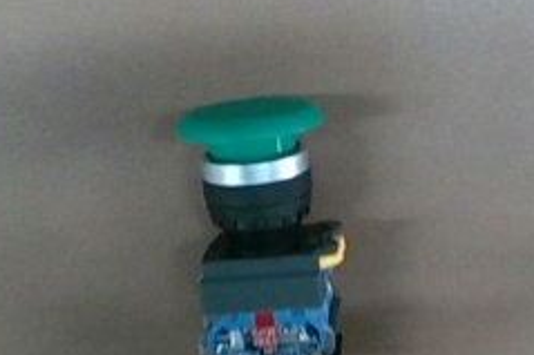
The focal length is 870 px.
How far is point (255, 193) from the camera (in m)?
0.228
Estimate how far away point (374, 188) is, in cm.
25.1
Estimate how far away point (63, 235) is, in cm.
25.6
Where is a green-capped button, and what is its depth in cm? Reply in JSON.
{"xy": [246, 130], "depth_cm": 22.4}
